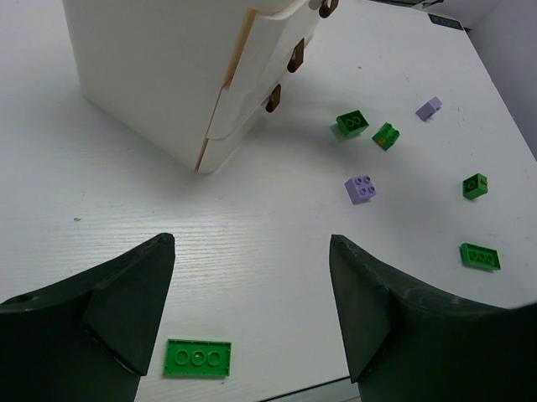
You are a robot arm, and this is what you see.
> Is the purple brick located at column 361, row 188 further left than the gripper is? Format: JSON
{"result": false}
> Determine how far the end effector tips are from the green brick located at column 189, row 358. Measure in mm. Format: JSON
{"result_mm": 228}
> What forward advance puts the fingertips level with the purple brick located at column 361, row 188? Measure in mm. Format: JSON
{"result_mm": 228}
